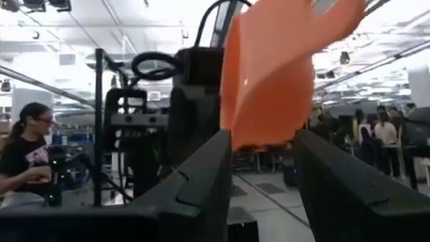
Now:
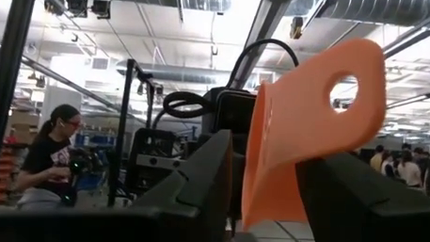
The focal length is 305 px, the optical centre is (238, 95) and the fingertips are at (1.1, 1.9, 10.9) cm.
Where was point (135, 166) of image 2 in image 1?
[110, 127]
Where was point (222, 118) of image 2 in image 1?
[193, 72]
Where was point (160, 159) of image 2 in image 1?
[135, 116]
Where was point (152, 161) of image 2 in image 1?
[128, 119]
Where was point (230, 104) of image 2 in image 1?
[199, 58]
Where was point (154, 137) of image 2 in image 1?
[126, 96]
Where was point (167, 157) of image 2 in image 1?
[142, 114]
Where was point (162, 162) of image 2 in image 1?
[138, 119]
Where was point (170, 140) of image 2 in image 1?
[143, 97]
